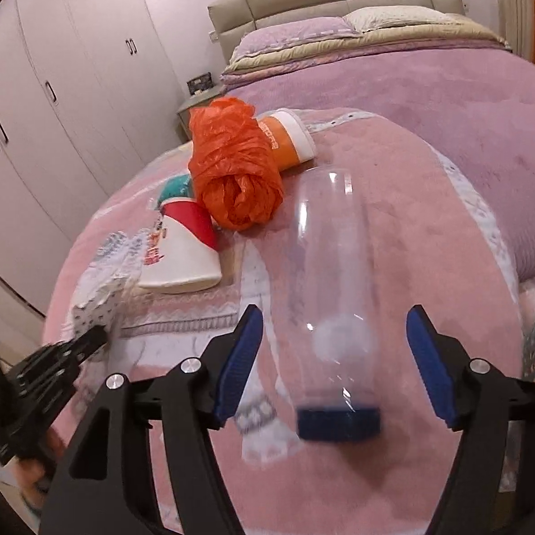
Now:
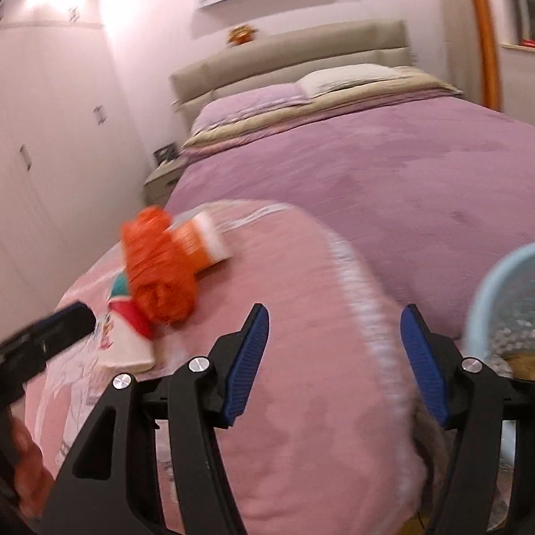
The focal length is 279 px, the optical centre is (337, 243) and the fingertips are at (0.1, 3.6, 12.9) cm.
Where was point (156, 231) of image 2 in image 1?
[239, 116]
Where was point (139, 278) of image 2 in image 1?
[213, 169]
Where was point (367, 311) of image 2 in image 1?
[487, 223]
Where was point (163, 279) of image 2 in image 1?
[247, 170]
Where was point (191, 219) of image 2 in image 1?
[271, 116]
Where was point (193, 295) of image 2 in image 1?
[281, 192]
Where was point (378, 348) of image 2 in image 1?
[503, 262]
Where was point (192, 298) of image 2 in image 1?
[280, 195]
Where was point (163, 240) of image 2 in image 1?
[249, 126]
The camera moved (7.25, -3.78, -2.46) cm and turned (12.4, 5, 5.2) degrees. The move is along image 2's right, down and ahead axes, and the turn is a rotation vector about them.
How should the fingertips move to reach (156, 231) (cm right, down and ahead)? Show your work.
Match in image 1: (239, 116)
Lens distortion: too large to triangulate
Depth ≈ 22.8 cm
Right of the camera ≈ -17.4 cm
Down from the camera ≈ -1.2 cm
Offset = (right, down, depth) - fingertips = (-17.4, -1.2, 22.8) - (0.1, 3.6, 12.9) = (-17.5, -4.8, 9.9) cm
Between the fingers? no
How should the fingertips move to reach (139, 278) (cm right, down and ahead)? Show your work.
Match in image 1: (213, 169)
Lens distortion: too large to triangulate
Depth ≈ 20.9 cm
Right of the camera ≈ -18.3 cm
Down from the camera ≈ 3.2 cm
Offset = (right, down, depth) - fingertips = (-18.3, 3.2, 20.9) - (0.1, 3.6, 12.9) = (-18.4, -0.4, 8.0) cm
Between the fingers? no
